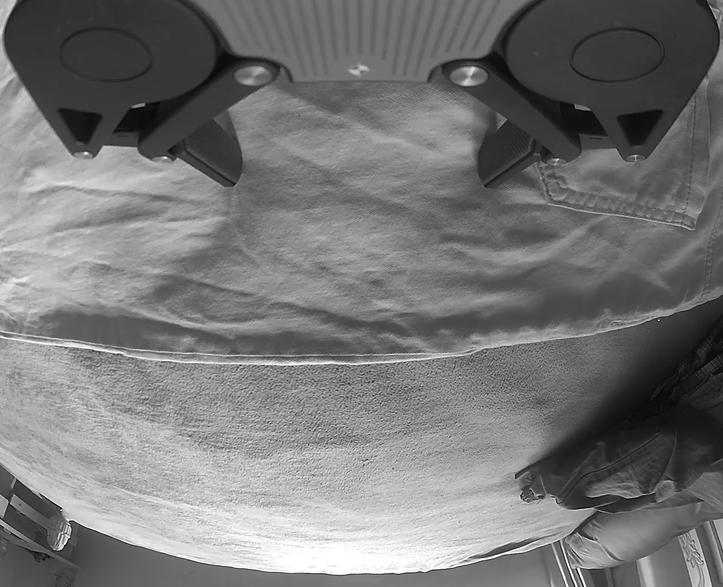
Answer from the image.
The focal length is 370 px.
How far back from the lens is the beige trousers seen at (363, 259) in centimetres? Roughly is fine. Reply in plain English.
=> Approximately 16cm.
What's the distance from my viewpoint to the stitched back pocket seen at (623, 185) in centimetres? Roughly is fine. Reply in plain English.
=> I'd say 14cm.
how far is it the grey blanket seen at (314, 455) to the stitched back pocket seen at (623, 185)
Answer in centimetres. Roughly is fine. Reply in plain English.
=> 28cm
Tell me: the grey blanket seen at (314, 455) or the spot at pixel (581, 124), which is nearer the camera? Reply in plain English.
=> The spot at pixel (581, 124) is the nearer one.
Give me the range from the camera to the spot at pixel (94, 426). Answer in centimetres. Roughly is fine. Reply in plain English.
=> Looks like 27cm.
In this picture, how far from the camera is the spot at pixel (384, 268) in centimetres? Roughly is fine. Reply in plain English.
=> Its depth is about 16cm.
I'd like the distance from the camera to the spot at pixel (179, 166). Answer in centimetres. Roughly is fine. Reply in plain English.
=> I'd say 14cm.
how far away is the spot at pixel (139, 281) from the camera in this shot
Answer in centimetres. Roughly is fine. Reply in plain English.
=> 17cm.
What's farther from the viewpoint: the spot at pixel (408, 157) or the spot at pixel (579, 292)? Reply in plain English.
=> It would be the spot at pixel (579, 292).
